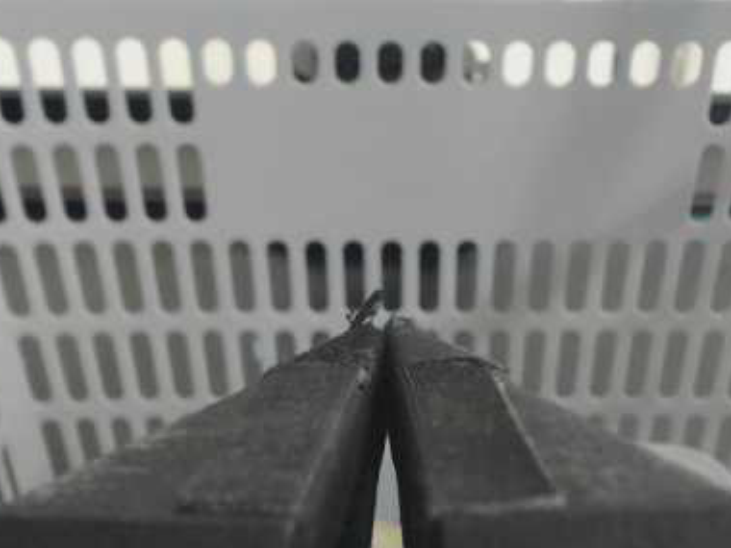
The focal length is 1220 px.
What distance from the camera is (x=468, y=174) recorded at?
0.459 meters

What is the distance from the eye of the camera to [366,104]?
0.442m

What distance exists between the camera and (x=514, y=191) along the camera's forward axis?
1.525 feet

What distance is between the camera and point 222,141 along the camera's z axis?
0.450 m

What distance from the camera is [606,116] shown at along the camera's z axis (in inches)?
17.55

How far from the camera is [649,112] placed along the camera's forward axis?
445 millimetres

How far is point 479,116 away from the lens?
0.445 meters

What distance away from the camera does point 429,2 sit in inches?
16.01
